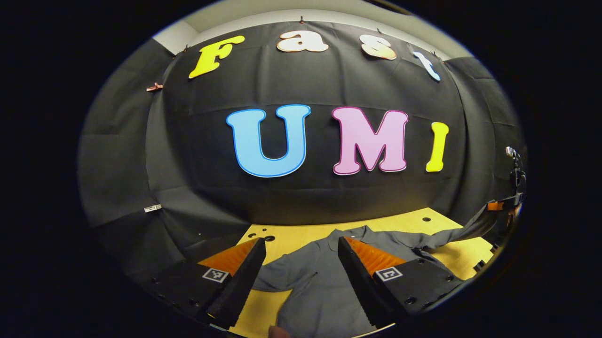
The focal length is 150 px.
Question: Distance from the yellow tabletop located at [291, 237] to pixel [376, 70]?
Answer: ~0.942 m.

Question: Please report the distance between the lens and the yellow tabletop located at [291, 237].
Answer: ~0.614 m.

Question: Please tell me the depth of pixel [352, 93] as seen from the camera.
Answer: ~0.496 m.

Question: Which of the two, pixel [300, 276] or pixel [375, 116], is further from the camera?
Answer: Pixel [375, 116].

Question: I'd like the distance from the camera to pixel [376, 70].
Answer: ~0.454 m.

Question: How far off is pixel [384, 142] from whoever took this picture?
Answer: ~0.534 m.

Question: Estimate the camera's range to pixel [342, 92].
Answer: ~0.497 m.

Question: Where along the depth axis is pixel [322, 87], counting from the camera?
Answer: ~0.494 m.

